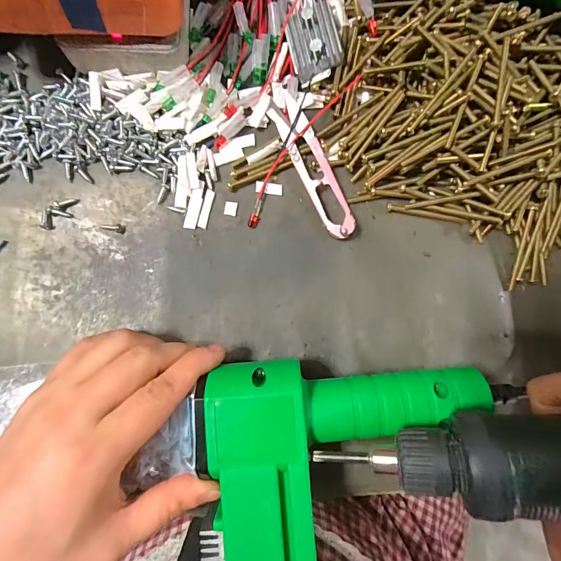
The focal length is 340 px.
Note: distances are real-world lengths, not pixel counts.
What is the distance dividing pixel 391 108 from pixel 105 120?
18.6 cm

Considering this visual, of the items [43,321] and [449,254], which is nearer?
[43,321]

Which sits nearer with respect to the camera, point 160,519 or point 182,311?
point 160,519

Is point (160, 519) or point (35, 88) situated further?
point (35, 88)

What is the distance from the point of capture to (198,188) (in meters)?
0.222

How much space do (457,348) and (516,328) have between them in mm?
45

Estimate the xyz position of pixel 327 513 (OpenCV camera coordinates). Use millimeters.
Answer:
(40, 197, 287)

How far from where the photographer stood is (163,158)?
0.222 meters

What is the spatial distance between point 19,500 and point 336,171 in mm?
240

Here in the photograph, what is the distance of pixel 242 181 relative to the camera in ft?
0.735

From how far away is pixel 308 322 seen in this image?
22.4 cm

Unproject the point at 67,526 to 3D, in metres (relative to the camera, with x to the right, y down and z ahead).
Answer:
(-0.088, 0.102, 0.140)

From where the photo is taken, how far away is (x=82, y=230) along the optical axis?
22.0cm

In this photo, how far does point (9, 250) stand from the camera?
0.216 meters

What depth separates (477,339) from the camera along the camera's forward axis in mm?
230

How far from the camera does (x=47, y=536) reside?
0.139 meters

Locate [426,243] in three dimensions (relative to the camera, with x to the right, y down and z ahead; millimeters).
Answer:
(100, -26, 233)

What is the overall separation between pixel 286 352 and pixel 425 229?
0.416 ft

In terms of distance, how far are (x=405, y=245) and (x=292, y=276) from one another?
0.081 meters

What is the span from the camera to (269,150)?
228mm

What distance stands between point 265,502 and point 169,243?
0.158 meters
